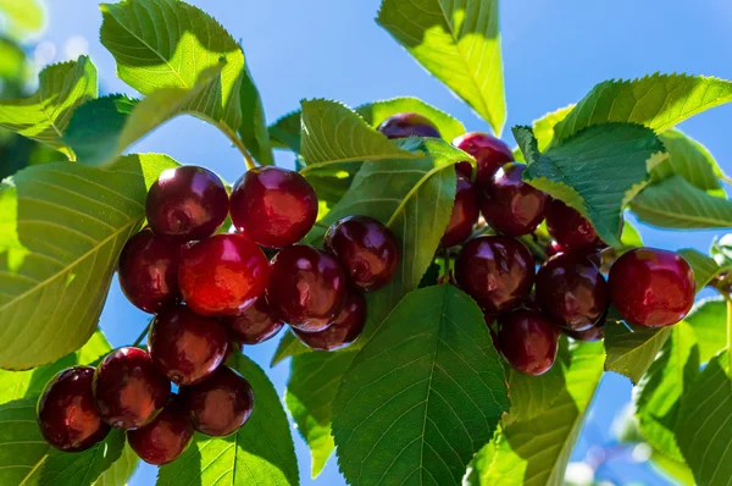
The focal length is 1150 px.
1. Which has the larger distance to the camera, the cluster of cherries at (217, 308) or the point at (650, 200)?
point at (650, 200)
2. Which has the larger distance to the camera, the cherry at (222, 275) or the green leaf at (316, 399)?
green leaf
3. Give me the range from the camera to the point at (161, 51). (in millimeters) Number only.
319
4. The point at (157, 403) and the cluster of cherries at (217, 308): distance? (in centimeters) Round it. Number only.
3
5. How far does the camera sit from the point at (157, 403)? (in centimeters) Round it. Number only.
30
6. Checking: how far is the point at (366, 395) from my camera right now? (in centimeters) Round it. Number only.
30
